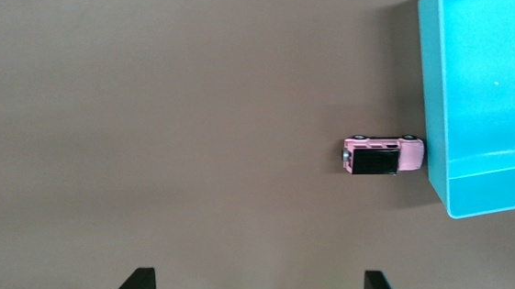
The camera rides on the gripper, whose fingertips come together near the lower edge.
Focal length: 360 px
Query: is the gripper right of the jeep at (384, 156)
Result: no
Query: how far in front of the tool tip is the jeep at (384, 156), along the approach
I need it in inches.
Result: ~15.1 inches
